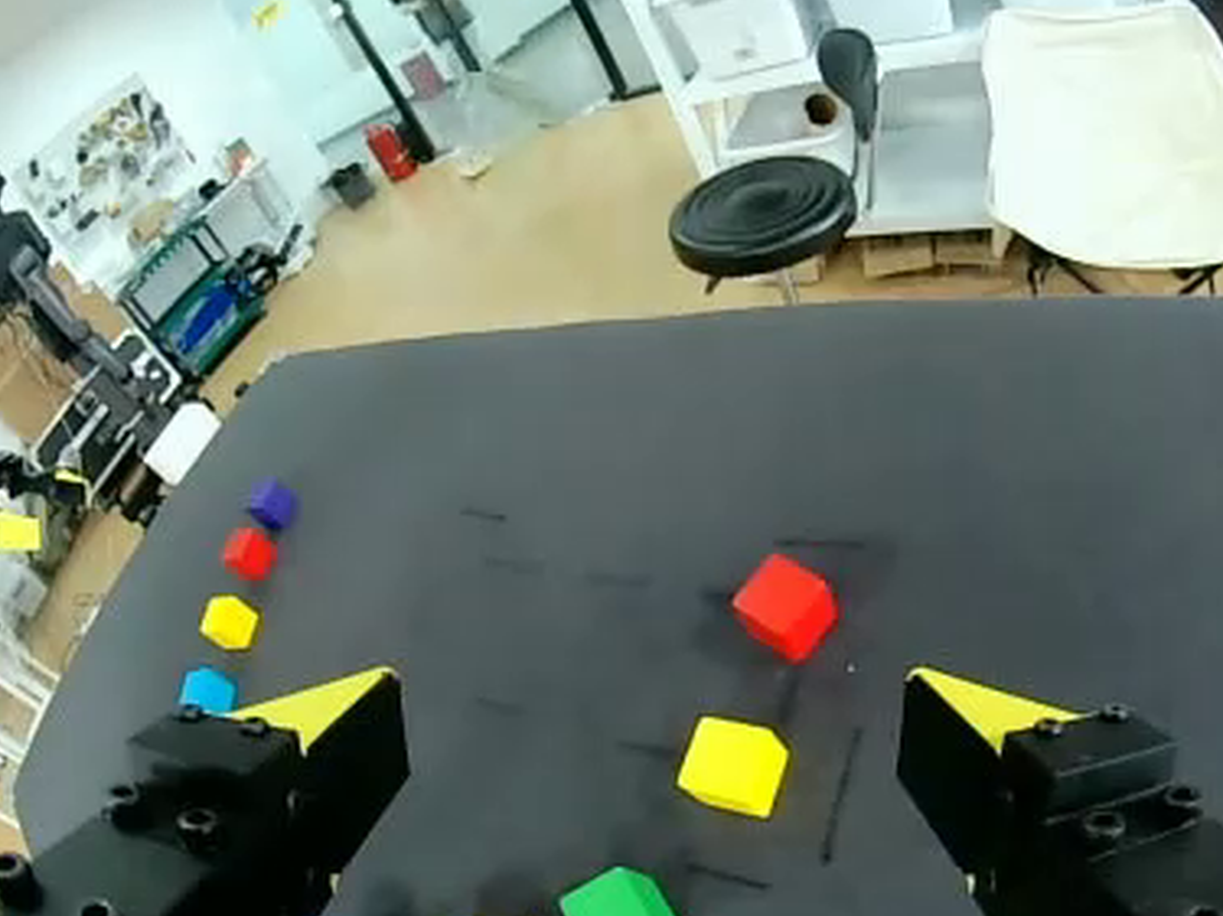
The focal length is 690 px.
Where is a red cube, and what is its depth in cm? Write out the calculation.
Location: (781, 607)
Edge pixels: (756, 638), (821, 574)
Apparent size = √((821 − 756)² + (638 − 574)²) = 91 px
Physical size ≈ 3.8 cm
Distance = focal length × physical size ÷ apparent size = 690 × 3.8 ÷ 91 = 28.8 cm
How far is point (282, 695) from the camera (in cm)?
38.7
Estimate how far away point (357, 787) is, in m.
0.08
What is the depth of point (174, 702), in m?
0.42
